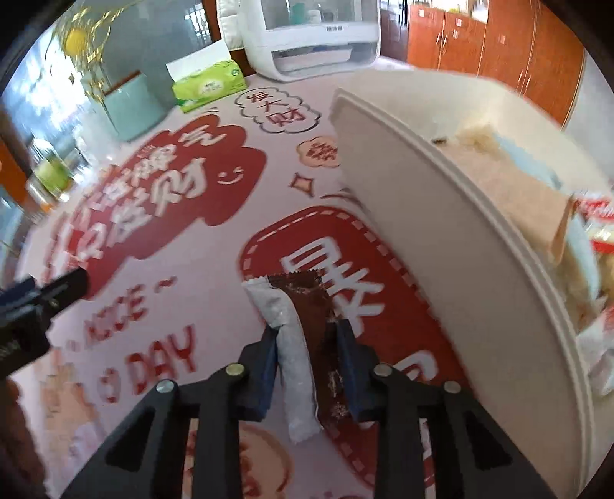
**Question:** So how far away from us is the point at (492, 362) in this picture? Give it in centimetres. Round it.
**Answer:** Maybe 8 centimetres.

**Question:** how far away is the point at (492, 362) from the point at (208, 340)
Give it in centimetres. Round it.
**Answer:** I'd say 16 centimetres.

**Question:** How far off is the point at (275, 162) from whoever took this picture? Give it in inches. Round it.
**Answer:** Depth: 8 inches.

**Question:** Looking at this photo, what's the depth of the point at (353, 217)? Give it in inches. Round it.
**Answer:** It's about 7 inches away.

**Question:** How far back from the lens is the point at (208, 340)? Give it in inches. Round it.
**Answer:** I'd say 5 inches.

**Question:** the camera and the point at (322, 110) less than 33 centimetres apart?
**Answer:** yes

